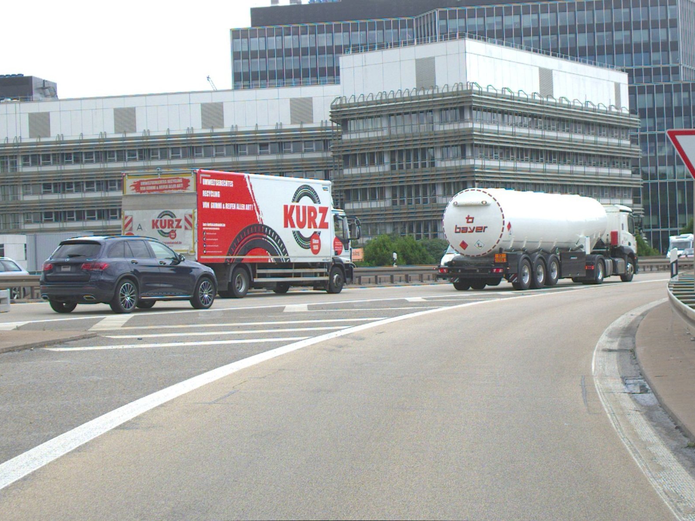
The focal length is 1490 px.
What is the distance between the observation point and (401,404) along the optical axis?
550 inches

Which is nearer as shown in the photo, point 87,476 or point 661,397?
point 87,476

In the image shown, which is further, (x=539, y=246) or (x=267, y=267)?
(x=539, y=246)

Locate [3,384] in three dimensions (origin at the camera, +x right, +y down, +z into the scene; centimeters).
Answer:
(-355, 128, 1537)

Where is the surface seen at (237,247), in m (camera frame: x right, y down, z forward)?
(-3.06, -0.36, 41.41)

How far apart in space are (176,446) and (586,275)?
43.5 m

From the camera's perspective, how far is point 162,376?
54.2ft

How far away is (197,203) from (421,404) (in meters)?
26.4

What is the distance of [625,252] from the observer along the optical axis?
58.4 m

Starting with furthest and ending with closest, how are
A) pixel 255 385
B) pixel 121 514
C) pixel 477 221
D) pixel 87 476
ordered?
pixel 477 221 > pixel 255 385 > pixel 87 476 > pixel 121 514

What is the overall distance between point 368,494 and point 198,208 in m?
31.1

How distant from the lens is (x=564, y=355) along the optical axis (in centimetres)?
1992

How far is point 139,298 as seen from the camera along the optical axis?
31.5 meters

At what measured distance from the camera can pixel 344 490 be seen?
30.2ft

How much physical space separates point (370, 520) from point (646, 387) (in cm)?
815

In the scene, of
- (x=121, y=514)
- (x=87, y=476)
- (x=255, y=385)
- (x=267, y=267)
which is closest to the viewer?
(x=121, y=514)

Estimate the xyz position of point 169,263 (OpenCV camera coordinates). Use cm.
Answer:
(-384, 6, 3205)

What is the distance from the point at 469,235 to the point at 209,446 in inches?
1476

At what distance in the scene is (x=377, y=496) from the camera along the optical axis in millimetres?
9056

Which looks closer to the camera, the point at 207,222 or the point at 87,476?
the point at 87,476

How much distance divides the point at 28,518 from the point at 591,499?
3366 millimetres

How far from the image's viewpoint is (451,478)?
9.75m

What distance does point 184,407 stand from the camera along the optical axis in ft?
44.4
